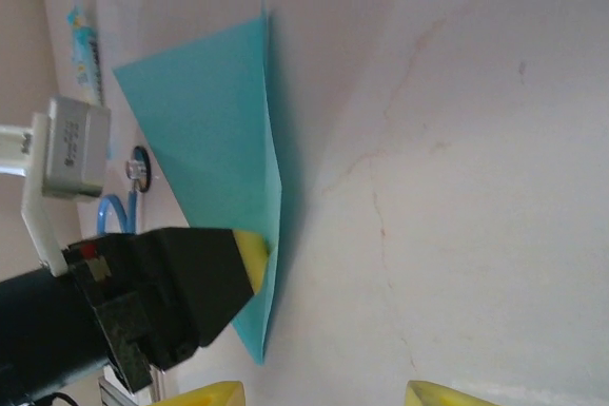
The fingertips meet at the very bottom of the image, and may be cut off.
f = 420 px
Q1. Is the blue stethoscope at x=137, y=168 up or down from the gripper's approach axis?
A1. You'd move down.

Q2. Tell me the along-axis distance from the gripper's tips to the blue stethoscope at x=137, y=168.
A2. Close to 32.4 centimeters.

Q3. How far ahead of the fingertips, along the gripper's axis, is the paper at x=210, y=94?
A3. The paper at x=210, y=94 is 21.3 centimeters ahead.

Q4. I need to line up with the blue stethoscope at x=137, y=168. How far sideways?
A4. Something like 18.1 centimeters to the left.

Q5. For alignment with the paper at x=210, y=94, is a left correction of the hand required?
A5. Yes.

